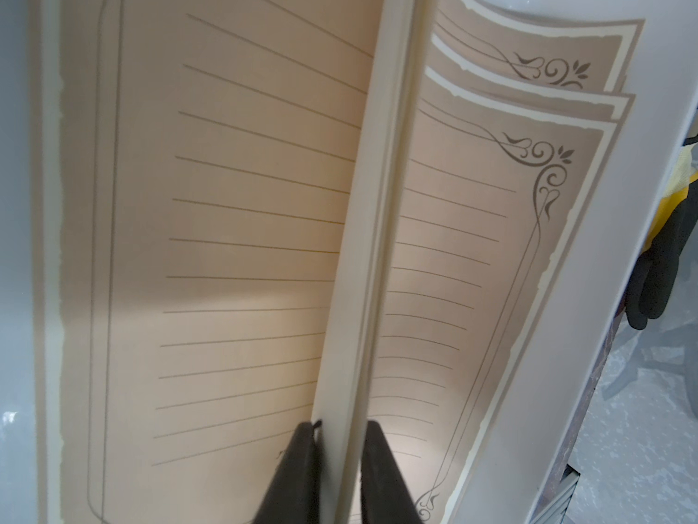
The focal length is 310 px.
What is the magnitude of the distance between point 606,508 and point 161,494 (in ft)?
2.38

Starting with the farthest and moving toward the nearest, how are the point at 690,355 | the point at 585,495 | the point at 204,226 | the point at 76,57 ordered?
the point at 585,495 > the point at 690,355 > the point at 204,226 > the point at 76,57

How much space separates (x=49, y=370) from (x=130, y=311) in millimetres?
25

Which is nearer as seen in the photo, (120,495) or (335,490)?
(335,490)

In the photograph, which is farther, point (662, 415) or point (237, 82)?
point (662, 415)

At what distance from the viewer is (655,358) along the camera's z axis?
47.7 centimetres

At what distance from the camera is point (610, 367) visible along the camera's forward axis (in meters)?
0.52

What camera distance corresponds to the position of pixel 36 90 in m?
0.07

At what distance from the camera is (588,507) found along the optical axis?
22.19 inches

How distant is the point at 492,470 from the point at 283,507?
6.49 inches

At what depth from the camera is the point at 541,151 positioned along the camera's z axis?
0.472 feet

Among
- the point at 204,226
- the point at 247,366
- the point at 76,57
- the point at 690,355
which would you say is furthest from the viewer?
the point at 690,355

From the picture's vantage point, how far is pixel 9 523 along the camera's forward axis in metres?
0.10

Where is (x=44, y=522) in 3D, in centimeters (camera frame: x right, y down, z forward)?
(-10.1, 8.0, 10.0)

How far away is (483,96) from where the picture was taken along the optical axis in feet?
0.45

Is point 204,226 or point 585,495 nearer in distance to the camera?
point 204,226

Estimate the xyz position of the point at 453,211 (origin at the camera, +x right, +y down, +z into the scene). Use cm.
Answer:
(4.9, -2.2, 15.0)

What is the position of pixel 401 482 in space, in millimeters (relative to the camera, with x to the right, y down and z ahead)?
(12, 46, 71)

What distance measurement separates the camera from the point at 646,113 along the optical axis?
12.8 centimetres

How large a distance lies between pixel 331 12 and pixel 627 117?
0.13 meters

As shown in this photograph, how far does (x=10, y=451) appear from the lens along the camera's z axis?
0.288 feet

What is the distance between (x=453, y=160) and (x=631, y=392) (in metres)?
0.58

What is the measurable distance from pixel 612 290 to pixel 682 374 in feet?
1.61
